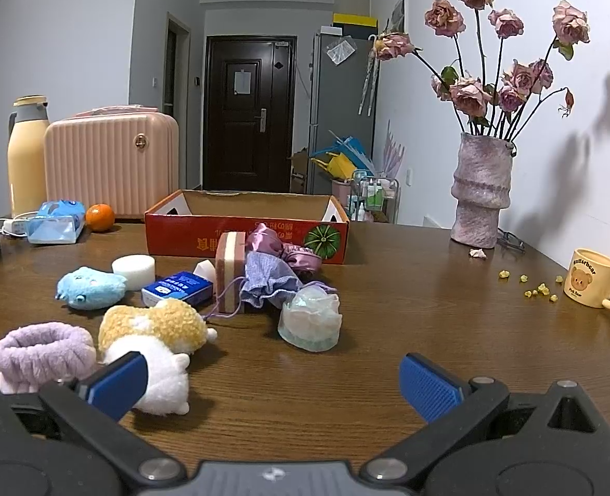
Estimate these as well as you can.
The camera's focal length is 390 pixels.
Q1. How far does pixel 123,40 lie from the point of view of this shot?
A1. 2482 mm

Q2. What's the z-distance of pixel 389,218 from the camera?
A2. 2368 mm

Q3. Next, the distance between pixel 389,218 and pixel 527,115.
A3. 1532 mm

